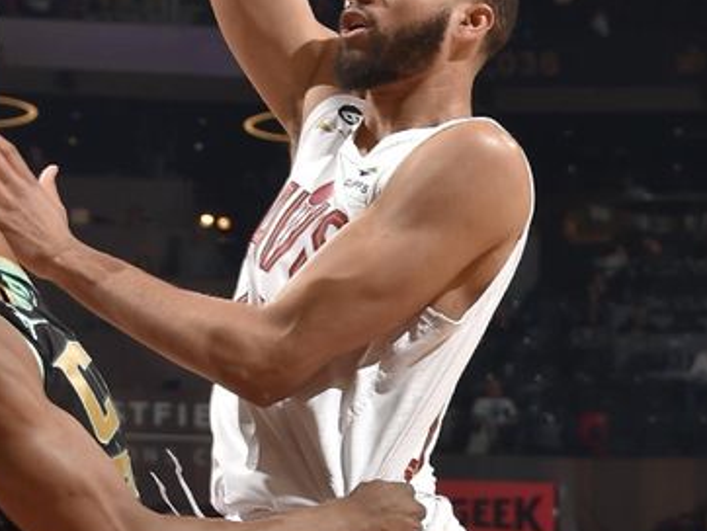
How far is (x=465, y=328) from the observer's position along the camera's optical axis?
402 centimetres

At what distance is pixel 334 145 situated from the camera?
4229 mm

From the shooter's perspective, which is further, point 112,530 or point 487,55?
point 487,55

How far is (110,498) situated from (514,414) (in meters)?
16.2

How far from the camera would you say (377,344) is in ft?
12.9

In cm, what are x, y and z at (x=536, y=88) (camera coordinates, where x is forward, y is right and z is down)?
(2127, 175, -170)

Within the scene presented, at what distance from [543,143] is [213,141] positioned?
3331 millimetres

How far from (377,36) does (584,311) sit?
646 inches

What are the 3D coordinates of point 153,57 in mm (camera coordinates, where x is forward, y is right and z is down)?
(20820, -1897, -1974)

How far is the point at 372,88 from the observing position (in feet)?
13.6

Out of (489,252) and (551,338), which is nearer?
(489,252)

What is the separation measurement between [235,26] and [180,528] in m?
1.65

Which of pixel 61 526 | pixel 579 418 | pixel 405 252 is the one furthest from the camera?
pixel 579 418

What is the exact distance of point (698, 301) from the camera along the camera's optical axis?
20407 mm

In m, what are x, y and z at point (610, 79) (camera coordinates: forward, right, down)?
(20.99, 2.42, -1.76)

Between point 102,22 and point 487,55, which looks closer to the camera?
point 487,55

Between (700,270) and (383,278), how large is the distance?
17.3 m

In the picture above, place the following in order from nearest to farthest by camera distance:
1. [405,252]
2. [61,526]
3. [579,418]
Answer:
1. [61,526]
2. [405,252]
3. [579,418]

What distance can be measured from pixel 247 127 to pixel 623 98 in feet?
12.2

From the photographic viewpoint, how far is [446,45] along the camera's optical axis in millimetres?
4123

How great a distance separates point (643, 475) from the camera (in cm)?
1891

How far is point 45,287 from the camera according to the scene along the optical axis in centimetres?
1899

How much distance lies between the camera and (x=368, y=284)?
371cm
